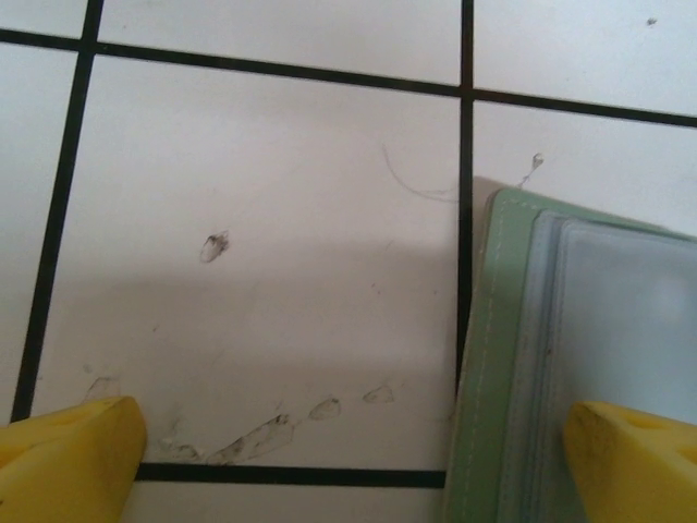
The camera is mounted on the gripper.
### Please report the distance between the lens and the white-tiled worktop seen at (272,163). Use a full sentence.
The white-tiled worktop seen at (272,163) appears at a camera distance of 109 millimeters.

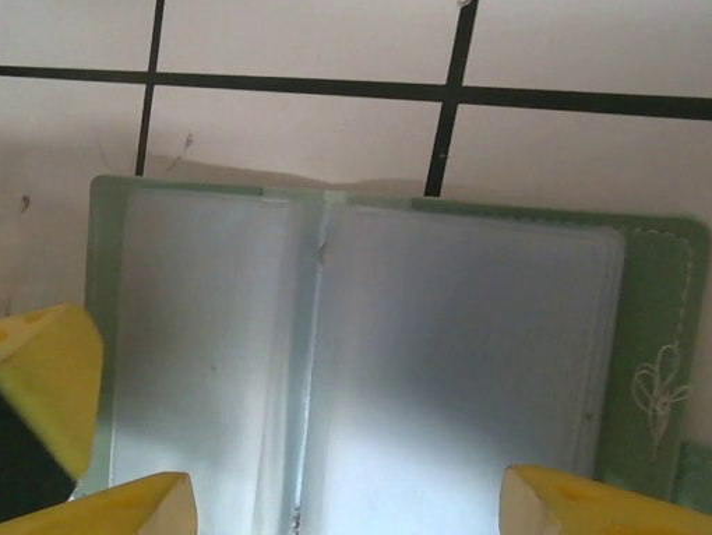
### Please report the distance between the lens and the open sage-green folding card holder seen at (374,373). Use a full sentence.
The open sage-green folding card holder seen at (374,373) appears at a camera distance of 135 millimeters.

